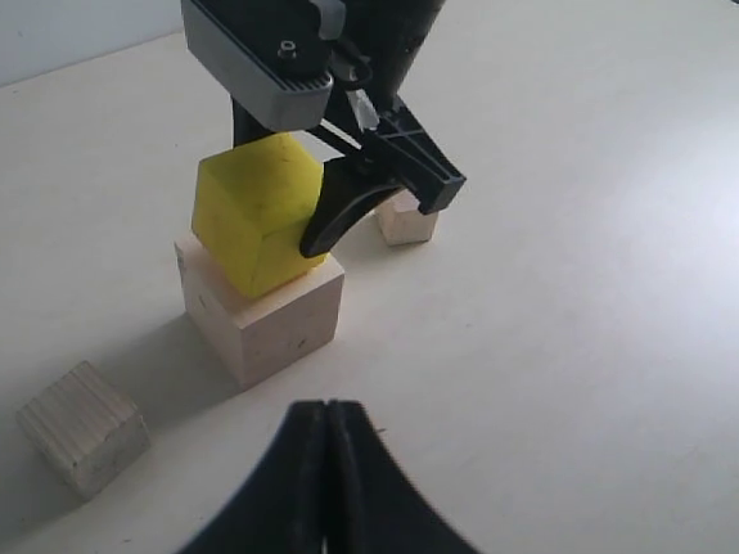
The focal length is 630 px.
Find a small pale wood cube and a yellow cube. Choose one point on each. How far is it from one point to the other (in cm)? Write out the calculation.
Small pale wood cube: pixel (86, 427), depth ≈ 35.5 cm
Yellow cube: pixel (257, 189), depth ≈ 32.9 cm
Difference across the image ≈ 16.2 cm
Depth difference = 35.5 - 32.9 = 2.6 cm
Distance = sqrt(difference across the image^2 + depth difference^2) = sqrt(16.2^2 + 2.6^2) = 16.4 cm
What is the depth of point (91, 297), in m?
0.467
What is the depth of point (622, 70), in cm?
69.2
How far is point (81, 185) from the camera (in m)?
0.537
